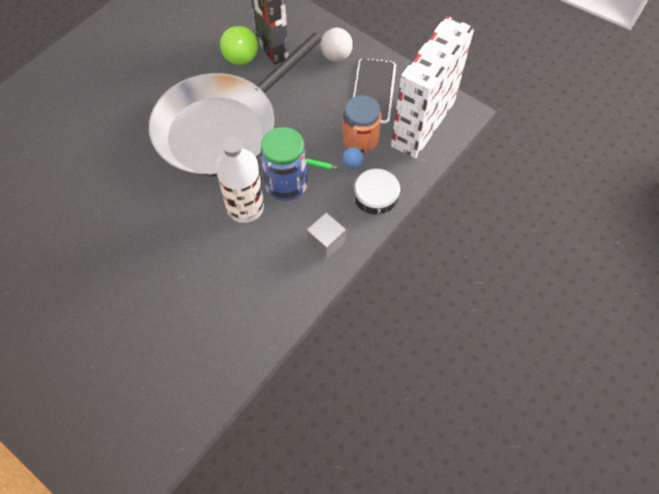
**Please tell me the depth of the phone at (x=377, y=83) as seen from the camera. Tell me briefly.**
Maybe 5 ft.

**Please tell me the depth of the bottle at (x=239, y=181) as seen from the camera. Tell me briefly.**
Maybe 4 ft.

**Please tell me the depth of the can at (x=376, y=191) as seen from the camera. Tell me briefly.**
Maybe 4 ft.

**Please tell me the depth of point (x=428, y=140) as seen from the camera. Tell me briefly.**
Maybe 4 ft.

